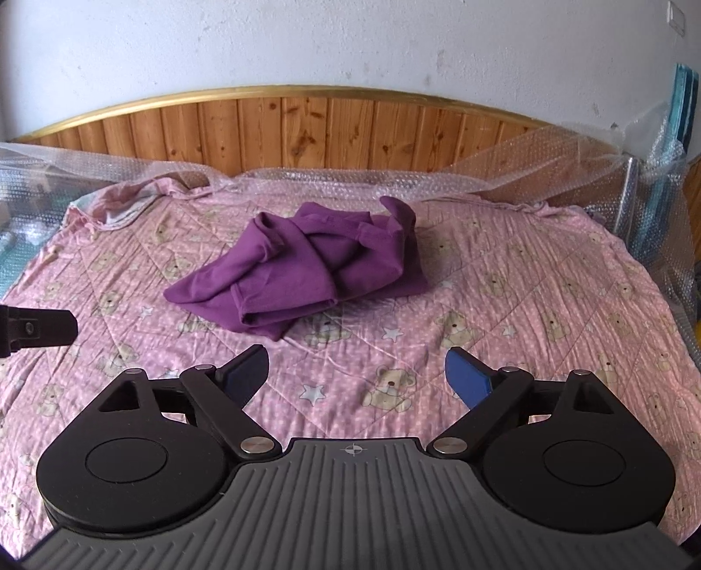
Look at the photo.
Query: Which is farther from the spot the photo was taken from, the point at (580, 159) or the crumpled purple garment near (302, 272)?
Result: Between the point at (580, 159) and the crumpled purple garment near (302, 272), the object deeper in the scene is the point at (580, 159).
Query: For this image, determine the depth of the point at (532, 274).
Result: Along the camera's viewing axis, the point at (532, 274) is 538 mm out.
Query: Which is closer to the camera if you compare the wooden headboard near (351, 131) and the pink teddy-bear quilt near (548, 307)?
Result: Of the wooden headboard near (351, 131) and the pink teddy-bear quilt near (548, 307), the camera is closer to the pink teddy-bear quilt.
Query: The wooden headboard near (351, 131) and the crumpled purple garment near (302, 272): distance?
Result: The 3D distance between the wooden headboard near (351, 131) and the crumpled purple garment near (302, 272) comes to 367 mm.
